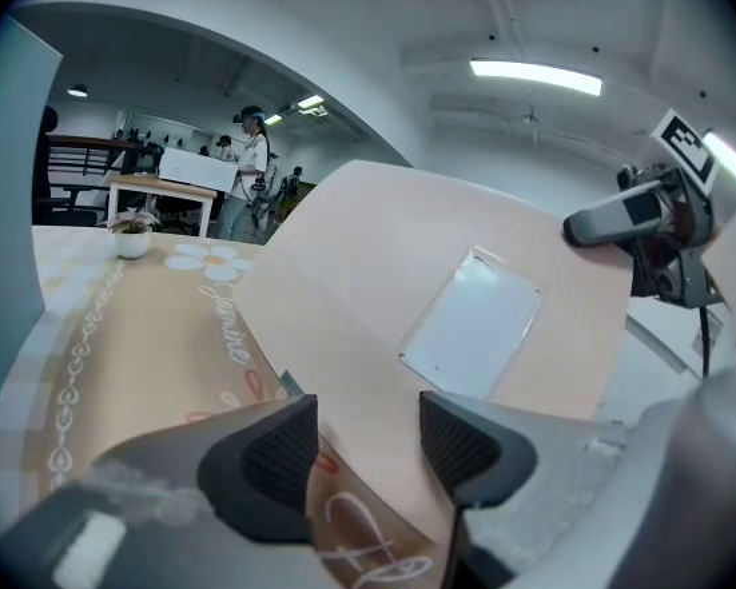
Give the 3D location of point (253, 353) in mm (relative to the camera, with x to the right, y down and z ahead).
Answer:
(-117, 60, 186)

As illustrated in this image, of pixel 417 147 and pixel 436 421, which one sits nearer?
pixel 436 421

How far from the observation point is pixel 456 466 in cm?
6.5

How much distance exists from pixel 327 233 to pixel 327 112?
14.505ft

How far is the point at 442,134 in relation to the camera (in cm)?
275.0

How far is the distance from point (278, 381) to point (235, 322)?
98mm

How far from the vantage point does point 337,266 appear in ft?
0.594

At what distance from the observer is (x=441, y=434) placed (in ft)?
0.246

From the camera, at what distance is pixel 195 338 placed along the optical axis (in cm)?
16.6

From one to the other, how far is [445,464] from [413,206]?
0.189 metres

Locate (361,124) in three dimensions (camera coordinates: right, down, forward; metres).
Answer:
(-0.084, -2.180, 2.141)

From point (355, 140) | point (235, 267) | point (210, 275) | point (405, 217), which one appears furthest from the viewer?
point (355, 140)

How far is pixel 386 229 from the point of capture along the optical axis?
6.96 inches

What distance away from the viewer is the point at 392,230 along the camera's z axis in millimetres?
174

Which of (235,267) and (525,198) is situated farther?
(525,198)

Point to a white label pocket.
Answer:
[469,323]

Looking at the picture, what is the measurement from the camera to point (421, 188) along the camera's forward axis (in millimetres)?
182

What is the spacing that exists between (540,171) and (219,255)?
136.12 inches
